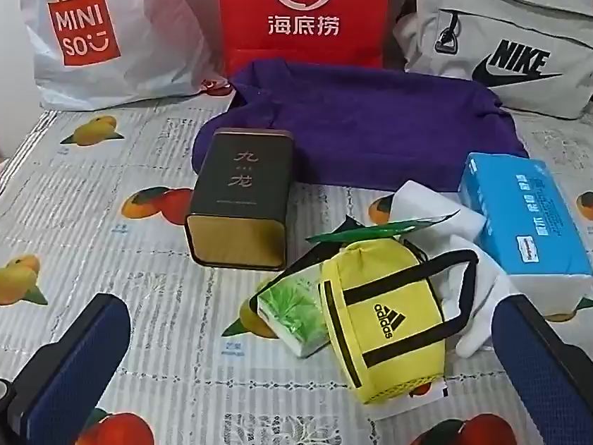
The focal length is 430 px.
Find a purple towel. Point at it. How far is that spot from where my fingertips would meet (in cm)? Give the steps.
Where the fingertips would meet: pixel (311, 287), depth ≈ 13.1 cm
Purple towel: pixel (364, 127), depth ≈ 53.1 cm
Forward = object depth - fingertip depth = 53.1 - 13.1 = 40.0 cm
Right of the fingertips ≈ 6.4 cm
Down from the fingertips ≈ -9.2 cm
Distance = √(forward² + right² + down²) = √(40.0² + 6.4² + (-9.2)²) = 41.5 cm
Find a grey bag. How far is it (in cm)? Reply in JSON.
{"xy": [540, 54], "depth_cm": 55.6}
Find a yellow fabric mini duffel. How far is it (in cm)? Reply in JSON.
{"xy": [388, 328], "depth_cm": 27.9}
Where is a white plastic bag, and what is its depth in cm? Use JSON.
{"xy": [113, 32], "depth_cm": 46.1}
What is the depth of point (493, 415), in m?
0.26
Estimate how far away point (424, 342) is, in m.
0.27
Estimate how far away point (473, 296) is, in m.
0.28
